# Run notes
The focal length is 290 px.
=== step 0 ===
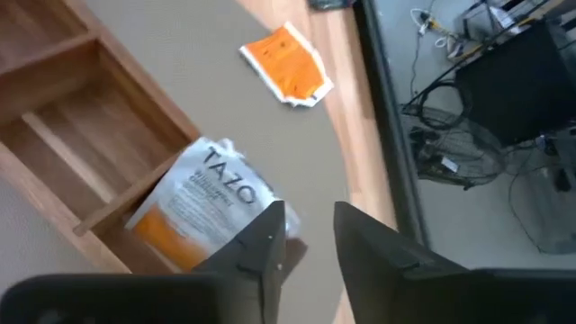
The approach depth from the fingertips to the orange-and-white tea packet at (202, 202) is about 3.6 centimetres.
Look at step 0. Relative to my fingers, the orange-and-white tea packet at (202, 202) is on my left.
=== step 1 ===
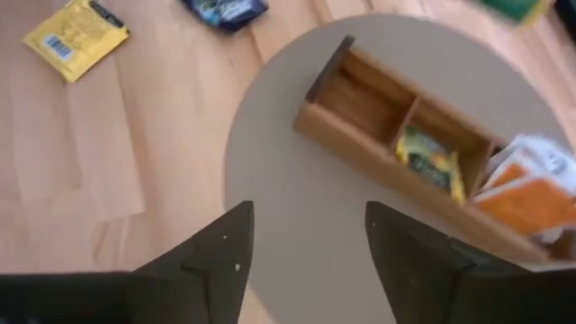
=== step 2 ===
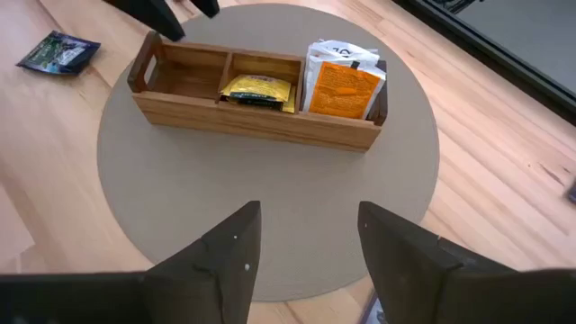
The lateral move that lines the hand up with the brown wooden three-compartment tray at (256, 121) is 4.0 centimetres to the left.
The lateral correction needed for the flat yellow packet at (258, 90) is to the left.
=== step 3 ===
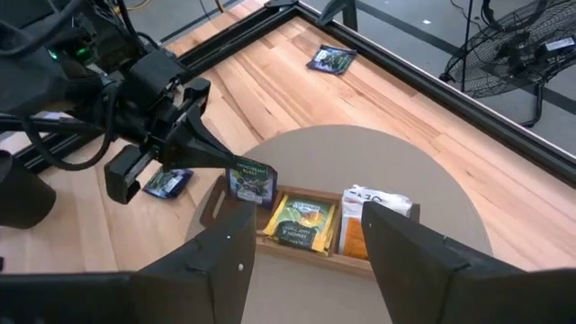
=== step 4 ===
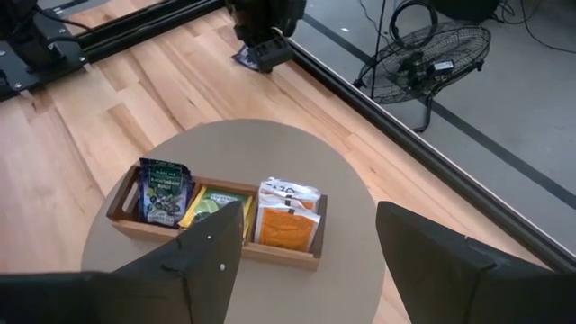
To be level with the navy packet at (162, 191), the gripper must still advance 22.5 centimetres.
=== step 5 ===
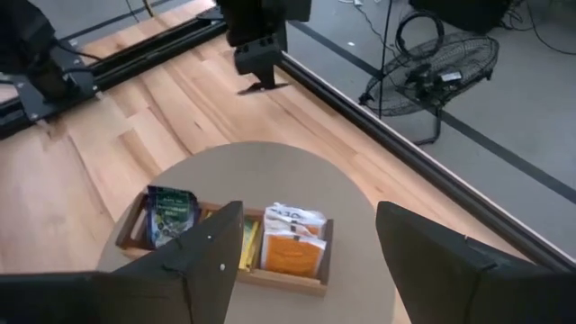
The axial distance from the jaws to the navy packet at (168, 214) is 21.8 centimetres.
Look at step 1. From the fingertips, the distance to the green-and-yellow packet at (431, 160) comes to 17.9 centimetres.
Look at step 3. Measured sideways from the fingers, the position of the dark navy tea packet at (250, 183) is 5.3 centimetres to the left.
